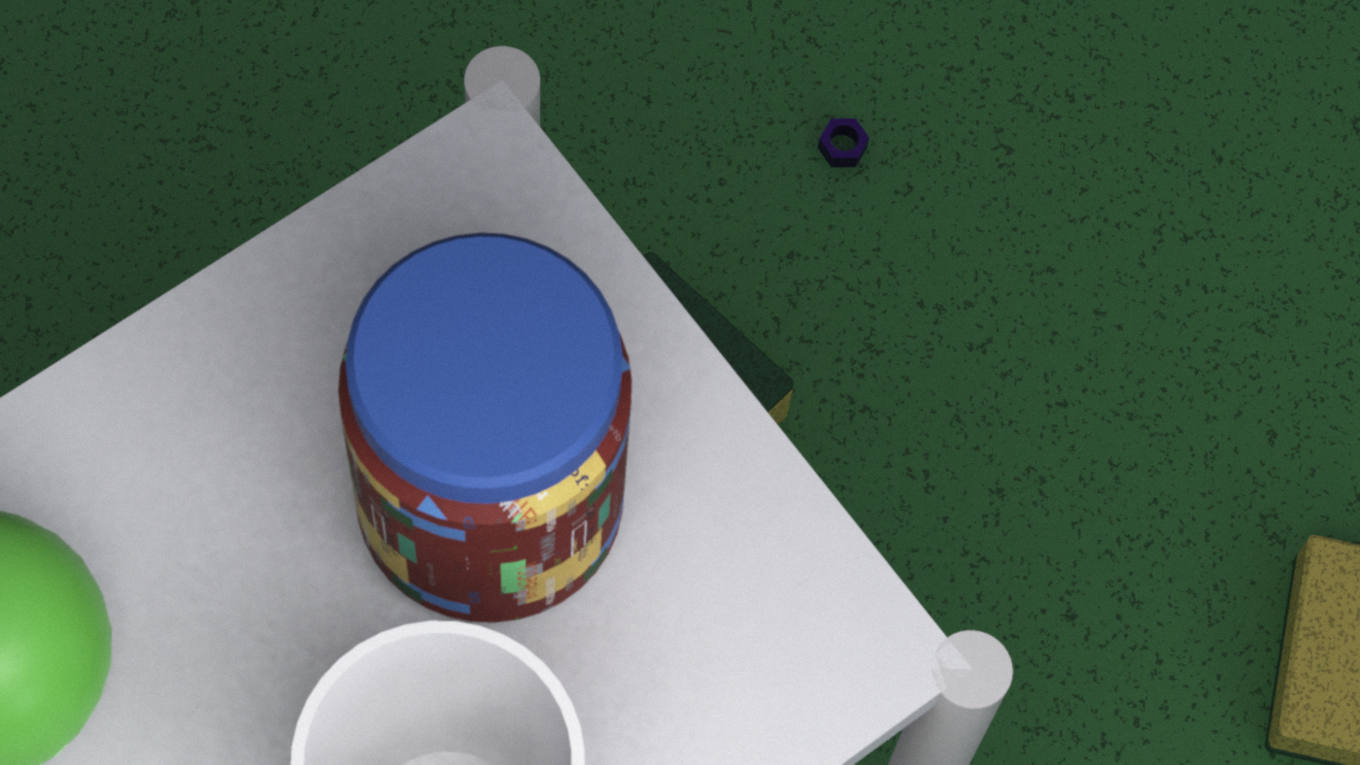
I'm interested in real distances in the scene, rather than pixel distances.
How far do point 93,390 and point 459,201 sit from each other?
0.11 meters

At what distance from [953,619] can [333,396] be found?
19.66 inches

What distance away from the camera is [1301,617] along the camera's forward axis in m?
1.26

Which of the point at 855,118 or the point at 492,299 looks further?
the point at 855,118

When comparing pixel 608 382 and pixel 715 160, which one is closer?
pixel 608 382

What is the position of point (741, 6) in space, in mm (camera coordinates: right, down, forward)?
(28, -170, 1390)

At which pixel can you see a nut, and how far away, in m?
(848, 130), 1.363 m

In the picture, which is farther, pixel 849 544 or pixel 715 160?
pixel 715 160

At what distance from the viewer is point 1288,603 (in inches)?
50.83

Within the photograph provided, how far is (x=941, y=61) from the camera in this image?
1384 millimetres

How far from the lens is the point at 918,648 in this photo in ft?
2.71

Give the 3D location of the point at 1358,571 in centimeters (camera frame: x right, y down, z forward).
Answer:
(28.0, 7.8, 127.2)

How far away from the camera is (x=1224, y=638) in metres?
1.29

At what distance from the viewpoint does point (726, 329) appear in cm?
129.0

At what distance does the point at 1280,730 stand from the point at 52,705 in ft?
2.08

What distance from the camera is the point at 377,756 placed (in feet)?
2.58

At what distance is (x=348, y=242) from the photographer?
861mm

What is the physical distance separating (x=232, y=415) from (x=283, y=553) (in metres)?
0.04
